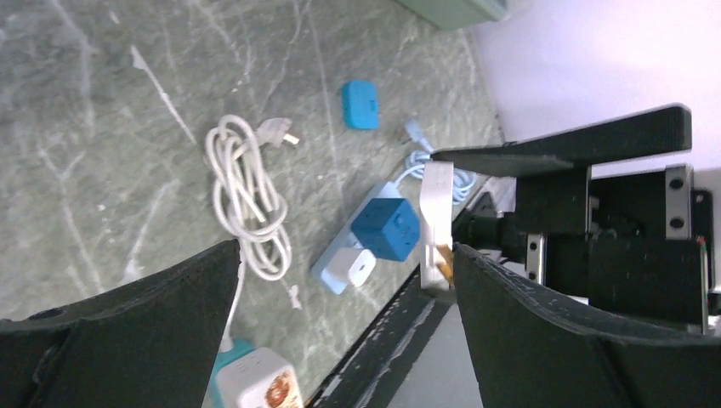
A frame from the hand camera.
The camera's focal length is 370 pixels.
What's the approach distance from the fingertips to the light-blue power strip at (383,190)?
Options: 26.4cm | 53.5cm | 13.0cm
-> 26.4cm
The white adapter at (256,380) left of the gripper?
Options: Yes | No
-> Yes
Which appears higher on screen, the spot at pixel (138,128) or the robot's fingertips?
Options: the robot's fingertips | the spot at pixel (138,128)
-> the spot at pixel (138,128)
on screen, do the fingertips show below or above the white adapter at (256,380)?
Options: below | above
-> above
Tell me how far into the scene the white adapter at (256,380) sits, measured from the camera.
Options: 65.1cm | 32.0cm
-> 32.0cm
